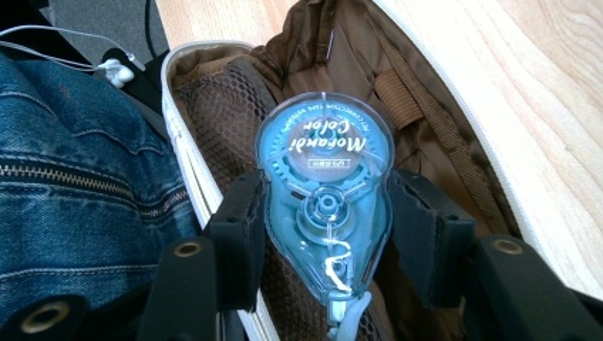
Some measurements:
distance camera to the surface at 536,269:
6 cm
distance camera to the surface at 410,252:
8 cm
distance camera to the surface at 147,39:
93 cm
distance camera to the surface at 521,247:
6 cm
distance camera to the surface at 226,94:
16 cm
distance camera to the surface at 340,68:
18 cm
